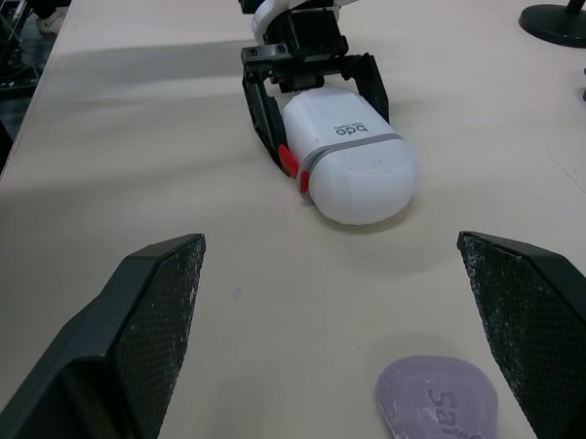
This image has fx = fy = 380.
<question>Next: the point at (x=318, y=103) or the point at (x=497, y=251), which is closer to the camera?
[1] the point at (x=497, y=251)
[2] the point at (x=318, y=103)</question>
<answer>[1]</answer>
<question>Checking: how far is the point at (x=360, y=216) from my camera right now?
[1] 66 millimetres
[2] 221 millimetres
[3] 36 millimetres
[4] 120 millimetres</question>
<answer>[2]</answer>
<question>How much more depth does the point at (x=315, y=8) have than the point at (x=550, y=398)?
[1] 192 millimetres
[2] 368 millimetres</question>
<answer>[1]</answer>
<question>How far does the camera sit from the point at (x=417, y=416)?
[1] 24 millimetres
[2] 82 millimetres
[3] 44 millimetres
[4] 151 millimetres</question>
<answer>[4]</answer>
